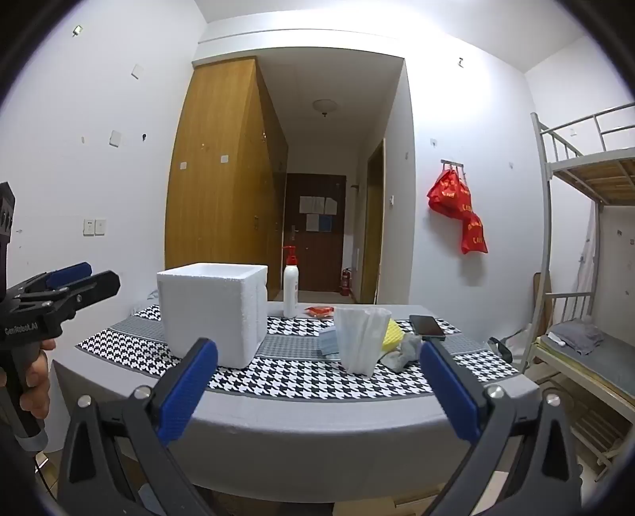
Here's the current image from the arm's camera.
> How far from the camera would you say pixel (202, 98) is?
Pixel (202, 98) sits about 4.9 ft away.
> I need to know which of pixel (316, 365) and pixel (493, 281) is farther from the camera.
Farther: pixel (493, 281)
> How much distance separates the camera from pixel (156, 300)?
I'd estimate 4.6 ft.
